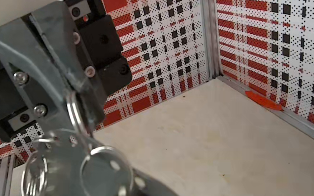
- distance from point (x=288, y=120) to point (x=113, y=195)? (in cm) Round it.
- 67 cm
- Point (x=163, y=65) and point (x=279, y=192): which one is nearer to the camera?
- point (x=279, y=192)
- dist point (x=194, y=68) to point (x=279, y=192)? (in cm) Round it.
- 48 cm
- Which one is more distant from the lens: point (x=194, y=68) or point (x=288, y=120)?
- point (x=194, y=68)
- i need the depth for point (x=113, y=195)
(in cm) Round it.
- 9 cm
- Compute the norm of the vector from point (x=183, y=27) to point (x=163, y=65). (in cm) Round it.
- 13 cm
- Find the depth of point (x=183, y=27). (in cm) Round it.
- 81 cm
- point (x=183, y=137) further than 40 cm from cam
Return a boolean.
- true
